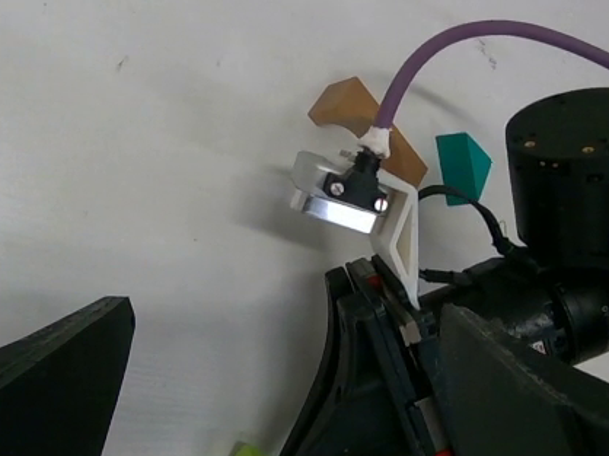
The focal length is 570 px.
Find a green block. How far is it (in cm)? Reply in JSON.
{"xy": [465, 160], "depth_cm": 37.3}
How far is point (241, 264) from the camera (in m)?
0.296
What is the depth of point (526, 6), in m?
0.450
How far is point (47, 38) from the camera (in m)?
0.238
